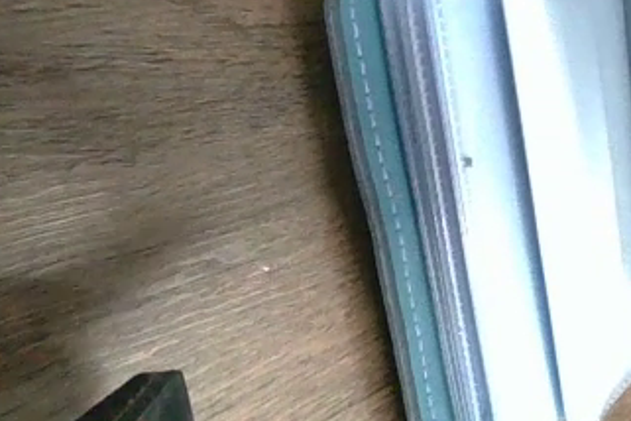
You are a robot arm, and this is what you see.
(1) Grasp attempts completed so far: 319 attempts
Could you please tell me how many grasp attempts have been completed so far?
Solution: 319 attempts
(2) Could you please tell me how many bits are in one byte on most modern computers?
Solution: Eight bits
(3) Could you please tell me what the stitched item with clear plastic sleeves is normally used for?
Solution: Holding cards or papers
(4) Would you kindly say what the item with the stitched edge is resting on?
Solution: The stitched item is on a brown wood-grain surface.
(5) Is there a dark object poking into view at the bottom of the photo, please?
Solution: Yes, there is
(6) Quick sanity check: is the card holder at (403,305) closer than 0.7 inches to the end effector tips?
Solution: Nope
